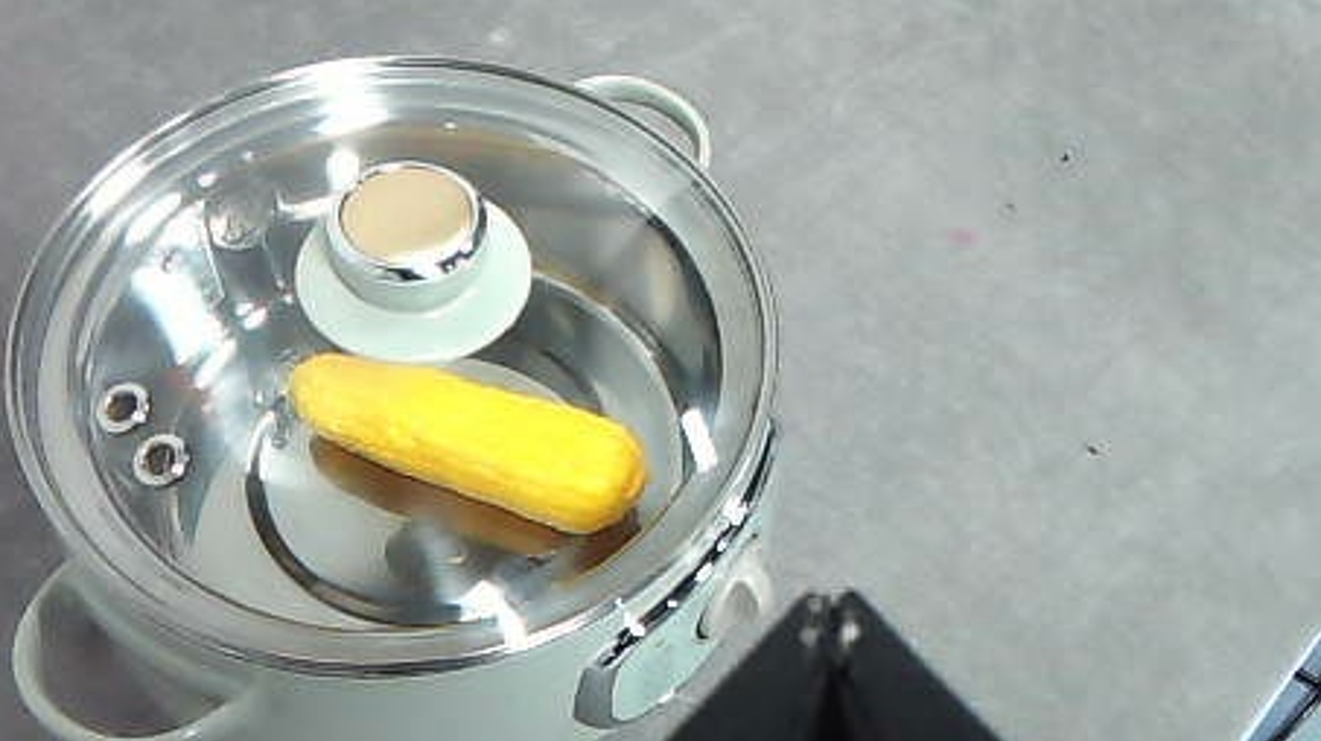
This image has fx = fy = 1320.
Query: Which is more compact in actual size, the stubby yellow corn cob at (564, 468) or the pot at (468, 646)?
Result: the stubby yellow corn cob
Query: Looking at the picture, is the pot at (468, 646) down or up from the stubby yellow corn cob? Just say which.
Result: down
